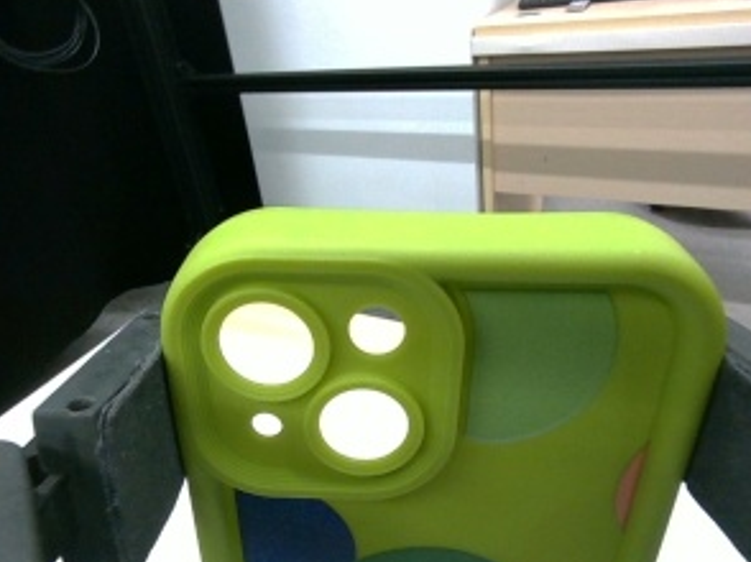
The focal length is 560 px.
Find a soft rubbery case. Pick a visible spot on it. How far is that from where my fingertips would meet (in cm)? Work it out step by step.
Where the fingertips would meet: pixel (417, 325), depth ≈ 11.2 cm
Soft rubbery case: pixel (445, 461), depth ≈ 8.0 cm
Forward = object depth − fingertip depth = 8.0 − 11.2 = -3.2 cm
Right of the fingertips ≈ 0.2 cm
Down from the fingertips ≈ 1.8 cm
Distance = √(forward² + right² + down²) = √((-3.2)² + 0.2² + 1.8²) = 3.7 cm
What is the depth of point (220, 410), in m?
0.081
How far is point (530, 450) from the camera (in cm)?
8.2
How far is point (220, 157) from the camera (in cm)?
152.1
